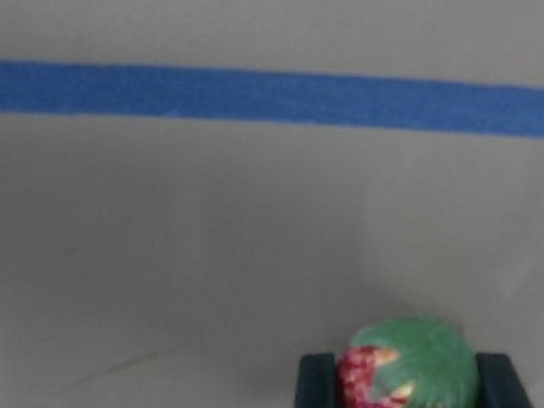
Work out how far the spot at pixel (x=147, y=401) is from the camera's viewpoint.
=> 16.7 cm
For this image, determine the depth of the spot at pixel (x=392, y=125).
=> 13.9 cm
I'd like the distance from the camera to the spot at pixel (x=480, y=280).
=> 14.7 cm
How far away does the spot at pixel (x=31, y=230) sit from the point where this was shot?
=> 15.6 cm
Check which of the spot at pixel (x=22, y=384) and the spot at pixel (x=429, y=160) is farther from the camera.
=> the spot at pixel (x=22, y=384)
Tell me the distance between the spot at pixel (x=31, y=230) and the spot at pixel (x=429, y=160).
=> 8.3 cm
